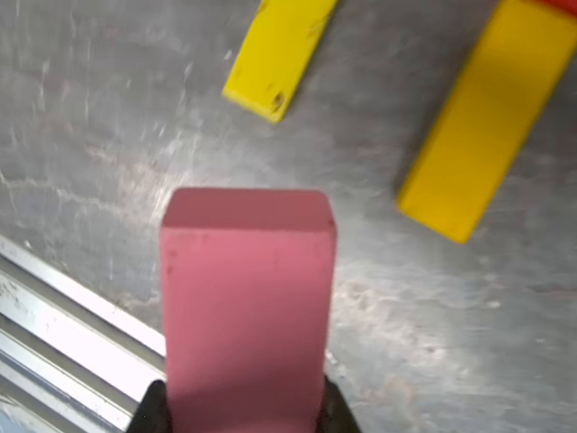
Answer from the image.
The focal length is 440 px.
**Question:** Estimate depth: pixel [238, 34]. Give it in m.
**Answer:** about 0.199 metres

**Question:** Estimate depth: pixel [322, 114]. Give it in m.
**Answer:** about 0.203 metres

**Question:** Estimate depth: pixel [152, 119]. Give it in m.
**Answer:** about 0.214 metres

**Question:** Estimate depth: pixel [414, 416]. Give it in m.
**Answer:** about 0.232 metres

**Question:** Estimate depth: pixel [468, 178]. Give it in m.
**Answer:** about 0.188 metres

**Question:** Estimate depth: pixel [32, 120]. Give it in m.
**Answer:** about 0.222 metres

